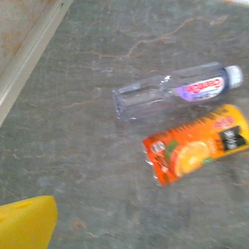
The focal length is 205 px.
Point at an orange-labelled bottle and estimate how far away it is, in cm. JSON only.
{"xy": [197, 145], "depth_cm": 23.5}
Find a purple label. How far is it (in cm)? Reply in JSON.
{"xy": [193, 91], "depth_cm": 26.7}
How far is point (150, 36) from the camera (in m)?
0.36
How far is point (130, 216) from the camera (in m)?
0.27
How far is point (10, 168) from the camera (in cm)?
29.2
